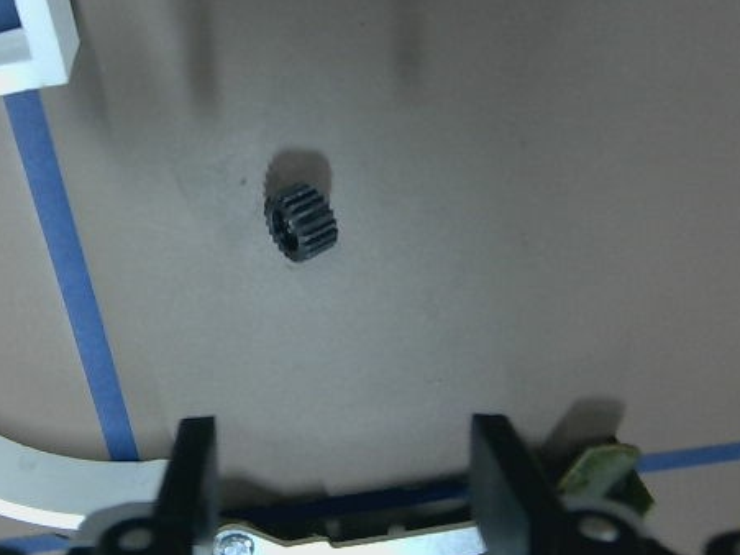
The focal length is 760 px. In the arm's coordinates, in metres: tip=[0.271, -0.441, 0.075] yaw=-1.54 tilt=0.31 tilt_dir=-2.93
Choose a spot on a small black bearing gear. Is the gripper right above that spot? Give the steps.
Small black bearing gear: at (302, 225)
Spot straight below the gripper: (308, 257)
Offset right in the image ≈ -0.002 m
Offset up in the image ≈ 0.018 m
Image right, in the arm's axes = (cos(yaw), sin(yaw)) = (cos(-1.54), sin(-1.54)) = (0.031, -1.000)
Image up, in the arm's axes = (-sin(yaw), cos(yaw)) = (1.000, 0.031)
Move = offset right * image right + offset up * image up = -0.002 * (0.031, -1.000) + 0.018 * (1.000, 0.031) = (0.018, 0.003) m
Goal = tip + move = (0.271, -0.441) + (0.018, 0.003) = (0.289, -0.438) m
Distance to move = sqrt(0.018^2 + 0.003^2) = 0.018 m
Lined up (within 0.02 m)? 0.018 < 0.02, so yes
